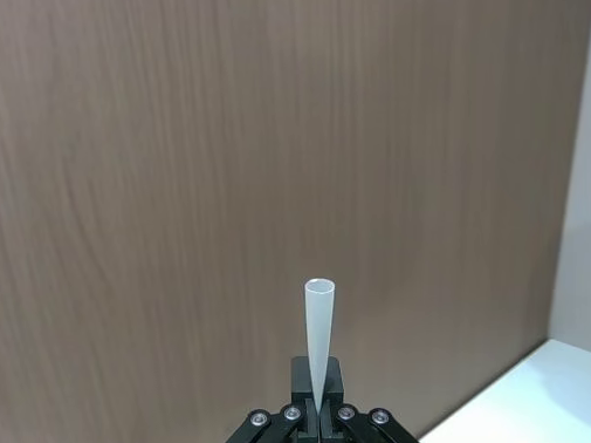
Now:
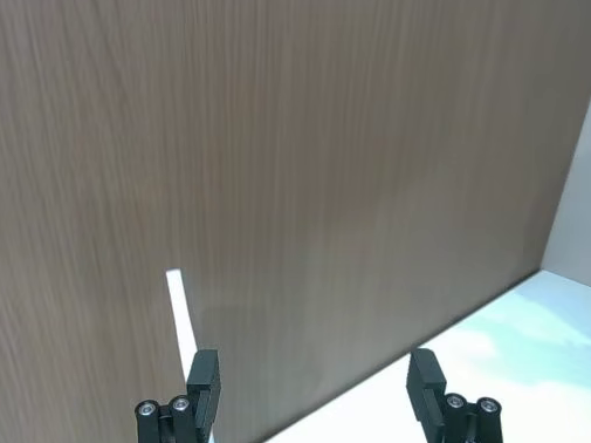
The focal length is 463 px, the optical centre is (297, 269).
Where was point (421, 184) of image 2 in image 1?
[398, 292]
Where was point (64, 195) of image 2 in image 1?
[64, 375]
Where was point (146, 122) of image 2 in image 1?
[129, 304]
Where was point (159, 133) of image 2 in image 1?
[141, 310]
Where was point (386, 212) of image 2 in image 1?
[366, 324]
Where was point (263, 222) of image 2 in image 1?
[245, 358]
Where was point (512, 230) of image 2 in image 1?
[506, 309]
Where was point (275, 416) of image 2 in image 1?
out of view
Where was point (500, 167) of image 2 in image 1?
[480, 258]
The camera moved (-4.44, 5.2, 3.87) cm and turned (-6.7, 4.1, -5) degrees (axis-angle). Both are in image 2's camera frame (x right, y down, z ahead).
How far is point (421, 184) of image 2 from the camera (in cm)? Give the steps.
Same point in image 1: (398, 292)
Lens distortion: small
Without the rotation = (398, 292) rotated by (6.7, -4.1, 5) degrees = (364, 245)
Shift in y = 245 - 184 = 61 px
Pixels from centre = 245 - 269 = -24 px
Depth = (focal length · move down - pixels from centre · move ahead) / shift = (463 · 5.2 - (-24) · 3.87) / 61 = (2407.6 - (-92.88)) / 61 = 2500.48 / 61 = 41.0 cm
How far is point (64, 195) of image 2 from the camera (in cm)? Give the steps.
Same point in image 1: (64, 375)
Lens distortion: small
Without the rotation = (64, 375) rotated by (6.7, -4.1, 5) degrees = (19, 300)
Shift in y = 300 - 195 = 105 px
Pixels from centre = 300 - 269 = 31 px
Depth = (focal length · move down - pixels from centre · move ahead) / shift = (463 · 5.2 - 31 · 3.87) / 105 = (2407.6 - 119.97) / 105 = 2287.63 / 105 = 21.8 cm
